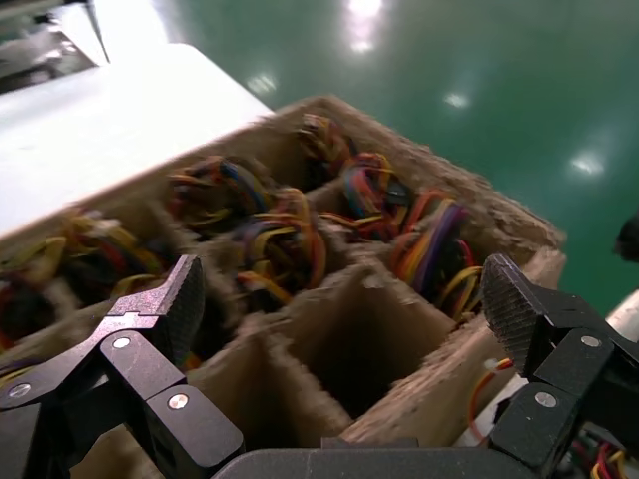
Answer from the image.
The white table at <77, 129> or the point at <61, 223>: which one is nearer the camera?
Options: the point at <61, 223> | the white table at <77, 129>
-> the point at <61, 223>
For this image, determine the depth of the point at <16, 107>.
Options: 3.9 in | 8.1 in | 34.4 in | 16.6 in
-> 34.4 in
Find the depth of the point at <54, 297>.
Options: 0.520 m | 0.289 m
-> 0.289 m
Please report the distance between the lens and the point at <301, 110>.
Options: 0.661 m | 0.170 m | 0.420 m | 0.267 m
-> 0.420 m
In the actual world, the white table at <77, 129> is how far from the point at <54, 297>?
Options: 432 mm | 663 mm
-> 663 mm
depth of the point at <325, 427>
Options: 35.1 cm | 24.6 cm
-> 24.6 cm
